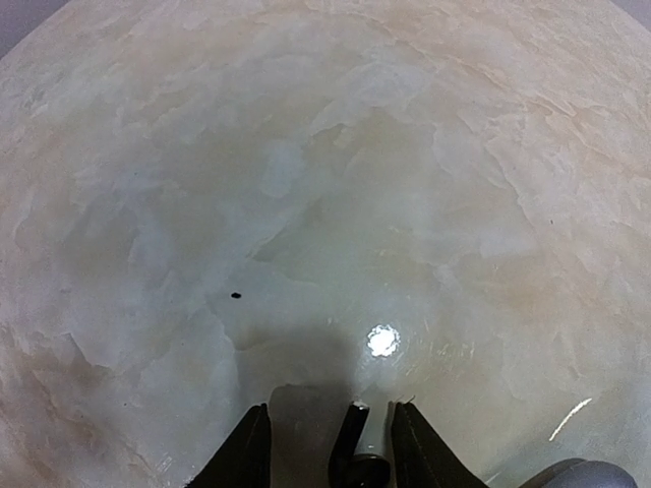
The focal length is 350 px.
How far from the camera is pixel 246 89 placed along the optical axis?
0.143 meters

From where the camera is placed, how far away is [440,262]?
11.3 cm

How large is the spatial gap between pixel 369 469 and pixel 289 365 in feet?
0.138

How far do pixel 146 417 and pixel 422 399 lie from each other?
0.302 ft

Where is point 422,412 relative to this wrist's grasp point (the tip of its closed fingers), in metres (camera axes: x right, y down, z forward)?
(0.029, 0.000, 0.003)

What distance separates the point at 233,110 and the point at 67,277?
10.1cm

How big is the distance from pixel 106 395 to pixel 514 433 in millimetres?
142

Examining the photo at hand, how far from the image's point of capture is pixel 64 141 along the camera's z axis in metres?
0.141

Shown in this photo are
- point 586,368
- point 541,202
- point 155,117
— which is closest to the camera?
point 586,368

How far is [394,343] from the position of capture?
0.343 feet

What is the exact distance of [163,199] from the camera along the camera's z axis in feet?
0.411

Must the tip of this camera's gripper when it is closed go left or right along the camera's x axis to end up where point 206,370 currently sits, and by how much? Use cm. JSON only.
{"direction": "left", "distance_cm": 4.0}

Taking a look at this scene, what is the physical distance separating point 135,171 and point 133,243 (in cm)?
3.4

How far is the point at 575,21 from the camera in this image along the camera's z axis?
0.543 ft

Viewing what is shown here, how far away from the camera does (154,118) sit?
141 millimetres

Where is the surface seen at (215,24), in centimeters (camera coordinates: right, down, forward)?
(-6.4, -12.4, 16.4)

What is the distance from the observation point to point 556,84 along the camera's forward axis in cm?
14.2

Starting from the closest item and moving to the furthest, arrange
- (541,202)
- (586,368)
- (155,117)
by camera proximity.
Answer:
(586,368), (541,202), (155,117)

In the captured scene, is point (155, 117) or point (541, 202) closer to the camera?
point (541, 202)

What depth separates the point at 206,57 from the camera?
153mm

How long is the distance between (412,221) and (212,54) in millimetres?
131

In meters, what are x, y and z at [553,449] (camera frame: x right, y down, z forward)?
(0.079, 0.072, 0.087)

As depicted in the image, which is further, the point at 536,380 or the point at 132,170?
the point at 132,170

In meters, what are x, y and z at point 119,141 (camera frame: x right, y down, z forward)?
(-0.097, -0.047, 0.138)

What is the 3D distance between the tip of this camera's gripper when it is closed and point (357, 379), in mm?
15

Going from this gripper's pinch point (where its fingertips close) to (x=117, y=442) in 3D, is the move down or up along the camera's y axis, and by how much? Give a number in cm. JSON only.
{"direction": "down", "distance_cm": 1.9}
